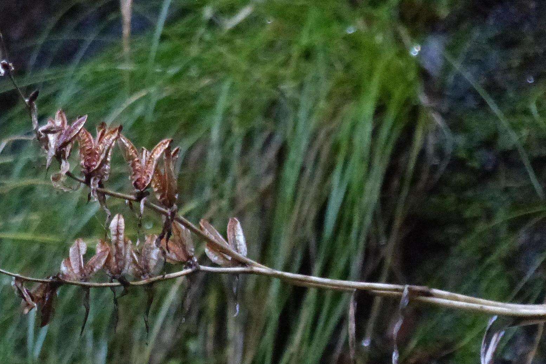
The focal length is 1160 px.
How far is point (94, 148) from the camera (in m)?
0.273
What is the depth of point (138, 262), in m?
0.289
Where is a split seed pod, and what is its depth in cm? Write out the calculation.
Pixel: (166, 179)
Endpoints: (164, 207), (169, 146)
Size in the image = sqrt((169 - 164)**2 + (207 - 146)**2) = 61 px
Physical size ~ 1.4 cm
Distance = focal length * physical size / size in the image = 1160 * 1.4 / 61 = 26.6 cm
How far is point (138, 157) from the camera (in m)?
0.275
